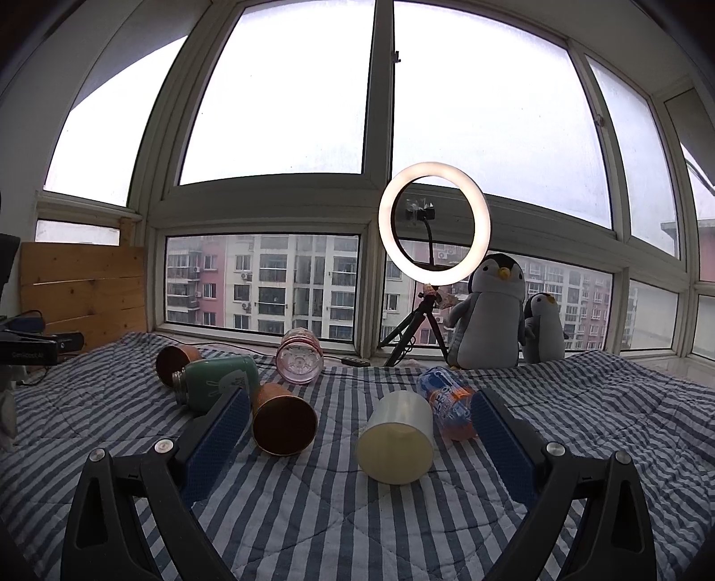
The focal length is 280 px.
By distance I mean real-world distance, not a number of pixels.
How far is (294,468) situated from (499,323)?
53.8 cm

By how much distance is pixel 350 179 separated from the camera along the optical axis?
0.64 meters

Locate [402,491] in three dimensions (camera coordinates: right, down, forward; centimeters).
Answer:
(4.3, 17.4, 22.1)

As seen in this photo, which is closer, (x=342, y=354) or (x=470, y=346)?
(x=470, y=346)

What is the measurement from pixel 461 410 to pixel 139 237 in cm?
96.3

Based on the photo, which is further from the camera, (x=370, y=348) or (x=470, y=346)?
(x=370, y=348)

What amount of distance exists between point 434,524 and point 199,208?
86.0 cm

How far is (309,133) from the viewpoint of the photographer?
25.49 inches

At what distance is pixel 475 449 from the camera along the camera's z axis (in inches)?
11.24

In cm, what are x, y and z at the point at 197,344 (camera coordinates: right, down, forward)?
(-44.2, 9.4, 66.4)

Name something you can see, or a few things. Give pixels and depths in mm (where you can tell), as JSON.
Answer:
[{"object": "mint-green flask", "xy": [219, 384], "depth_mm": 328}, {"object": "quilt", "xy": [312, 513], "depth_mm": 185}, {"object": "blue-and-orange bottle", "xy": [449, 404], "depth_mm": 310}, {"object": "clear pink jar", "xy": [299, 357]}, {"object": "penguins", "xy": [489, 313], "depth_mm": 594}, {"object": "cream-white cup", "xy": [397, 438], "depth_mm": 228}]

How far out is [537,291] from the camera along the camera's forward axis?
27.71 inches

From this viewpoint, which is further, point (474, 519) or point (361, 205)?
point (361, 205)

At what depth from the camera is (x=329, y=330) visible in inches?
29.99

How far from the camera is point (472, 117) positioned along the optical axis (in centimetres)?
64.4

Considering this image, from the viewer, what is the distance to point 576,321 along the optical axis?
716mm

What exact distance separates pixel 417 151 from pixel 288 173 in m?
0.36

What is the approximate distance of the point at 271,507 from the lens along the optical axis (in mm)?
185
